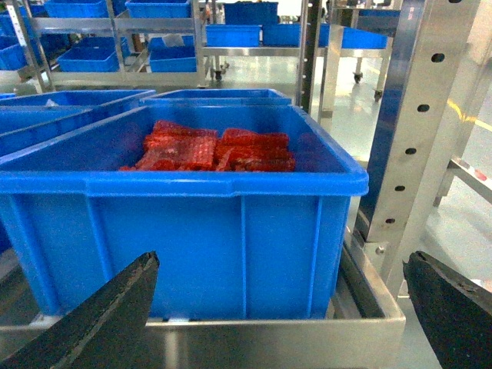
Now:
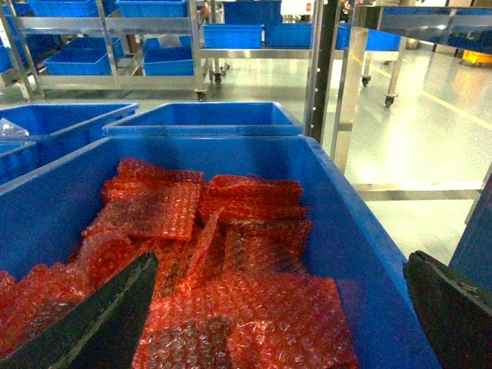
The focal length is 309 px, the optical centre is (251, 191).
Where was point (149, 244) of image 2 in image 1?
[184, 167]
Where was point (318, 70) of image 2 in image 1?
[305, 59]
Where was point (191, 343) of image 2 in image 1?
hidden
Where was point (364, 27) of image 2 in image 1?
[340, 25]
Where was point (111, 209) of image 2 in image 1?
[153, 152]
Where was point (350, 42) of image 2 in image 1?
[330, 36]
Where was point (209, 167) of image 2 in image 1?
[221, 126]
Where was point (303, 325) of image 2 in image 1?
hidden
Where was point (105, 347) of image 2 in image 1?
on the gripper
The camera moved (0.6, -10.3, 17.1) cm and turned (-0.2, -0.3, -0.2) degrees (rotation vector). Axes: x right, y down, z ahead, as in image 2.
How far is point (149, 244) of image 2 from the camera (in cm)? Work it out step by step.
Match in image 1: (184, 167)
Lens distortion: small
Without the rotation = (184, 167) rotated by (0.2, 0.3, 0.2) degrees = (186, 166)
Shift in y = 166 - 244 = -78 px
Pixels from centre = 166 - 191 = -25 px
Depth = (focal length * move down - pixels from centre * move ahead) / shift = (309 * (-10.3) - (-25) * 17.1) / (-78) = (-3182.7 - (-427.5)) / (-78) = -2755.2 / (-78) = 35.3 cm
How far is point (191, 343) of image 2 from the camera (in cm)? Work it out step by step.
Match in image 1: hidden, so can't triangulate
Estimated depth ≈ 22.0 cm
